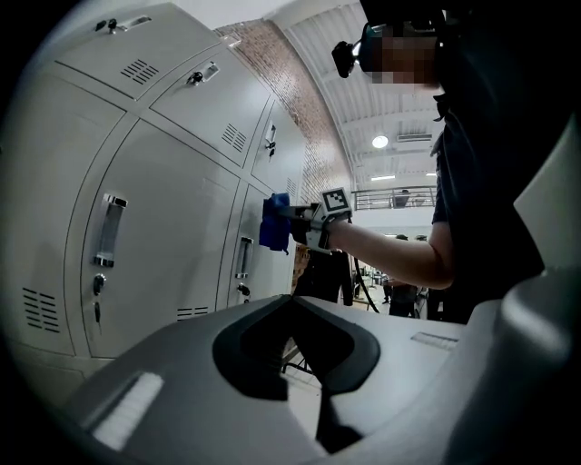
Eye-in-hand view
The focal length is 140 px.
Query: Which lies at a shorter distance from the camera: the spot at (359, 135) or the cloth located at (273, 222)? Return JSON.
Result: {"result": "cloth located at (273, 222)"}
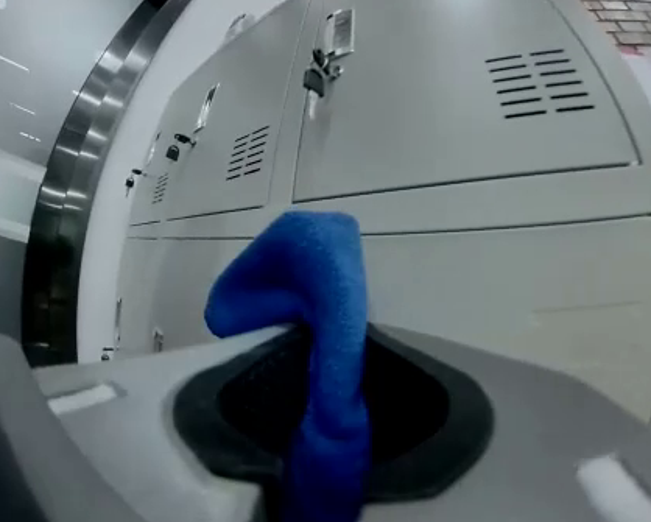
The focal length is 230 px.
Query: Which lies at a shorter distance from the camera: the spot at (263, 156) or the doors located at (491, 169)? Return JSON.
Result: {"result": "doors located at (491, 169)"}
